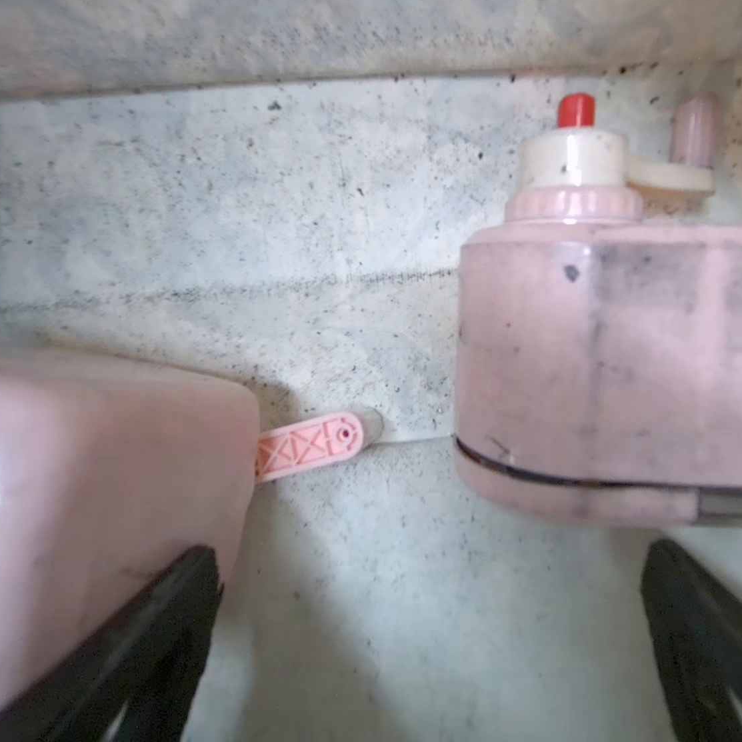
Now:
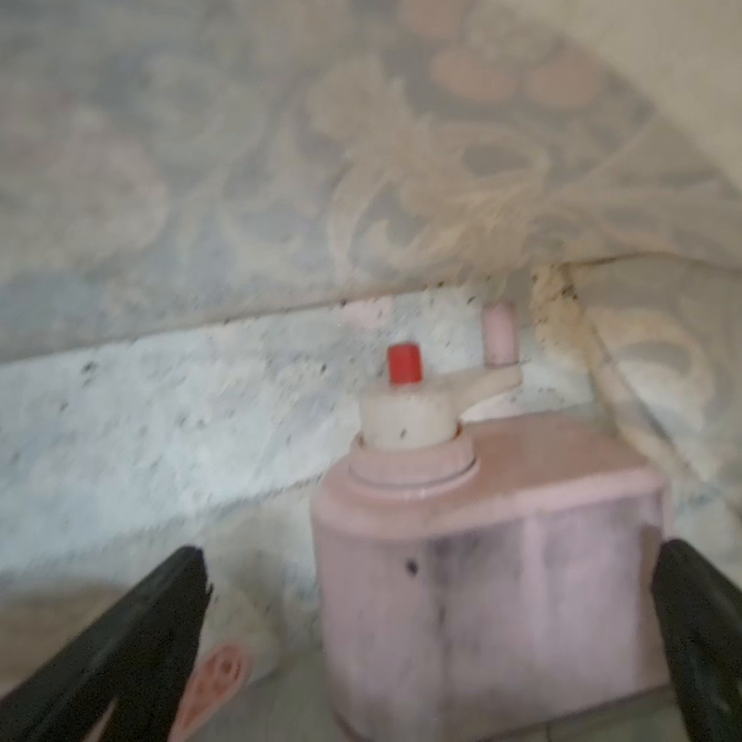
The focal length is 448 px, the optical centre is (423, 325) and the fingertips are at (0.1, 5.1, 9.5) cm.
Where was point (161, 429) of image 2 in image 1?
[326, 187]
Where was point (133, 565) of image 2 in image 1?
[290, 314]
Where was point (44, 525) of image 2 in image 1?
[225, 255]
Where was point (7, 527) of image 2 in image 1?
[198, 250]
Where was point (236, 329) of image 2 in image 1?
[404, 90]
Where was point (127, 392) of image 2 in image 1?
[302, 140]
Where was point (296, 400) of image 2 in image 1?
[449, 185]
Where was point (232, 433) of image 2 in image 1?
[386, 206]
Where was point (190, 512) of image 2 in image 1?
[341, 275]
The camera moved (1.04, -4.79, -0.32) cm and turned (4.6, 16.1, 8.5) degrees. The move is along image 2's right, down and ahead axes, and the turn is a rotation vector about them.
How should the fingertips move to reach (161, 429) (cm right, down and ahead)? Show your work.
Match in image 1: (326, 187)
Lens distortion: small, but non-square pixels can throw off triangulation
Estimated depth: about 13.2 cm
Right of the camera: about -7.7 cm
Down from the camera: about 2.9 cm
From the fingertips = (right, down, depth) - fingertips = (-7.7, 2.9, 13.2) - (0.1, 5.1, 9.5) = (-7.8, -2.2, 3.7) cm
Is that point where the fingertips would close? no
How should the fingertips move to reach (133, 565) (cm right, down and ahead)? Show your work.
Match in image 1: (290, 314)
Lens distortion: small, but non-square pixels can throw off triangulation
Estimated depth: about 12.7 cm
Right of the camera: about -8.2 cm
Down from the camera: about 6.4 cm
From the fingertips = (right, down, depth) - fingertips = (-8.2, 6.4, 12.7) - (0.1, 5.1, 9.5) = (-8.3, 1.3, 3.2) cm
Is that point where the fingertips would close? no
